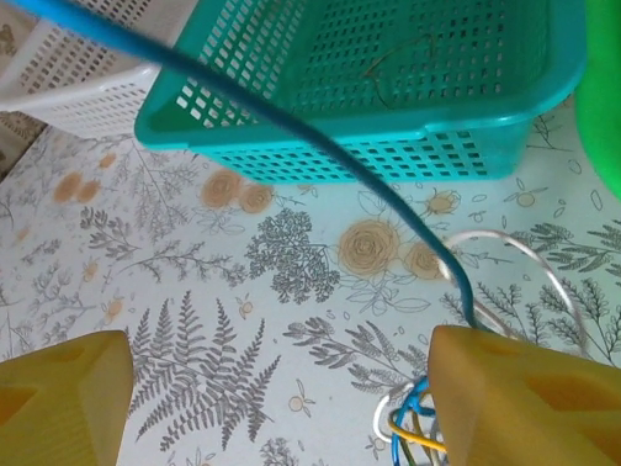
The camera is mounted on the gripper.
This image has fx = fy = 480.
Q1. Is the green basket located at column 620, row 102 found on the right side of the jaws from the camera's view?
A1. Yes

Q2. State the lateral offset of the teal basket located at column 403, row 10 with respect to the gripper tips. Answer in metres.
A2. Roughly 0.116m to the right.

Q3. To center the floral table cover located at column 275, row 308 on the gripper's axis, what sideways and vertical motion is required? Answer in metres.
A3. Move the gripper 0.001m to the right and 0.146m down.

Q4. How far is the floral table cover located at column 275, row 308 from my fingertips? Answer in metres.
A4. It measures 0.231m.

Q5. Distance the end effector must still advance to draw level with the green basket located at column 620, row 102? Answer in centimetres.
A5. 11.1cm forward.

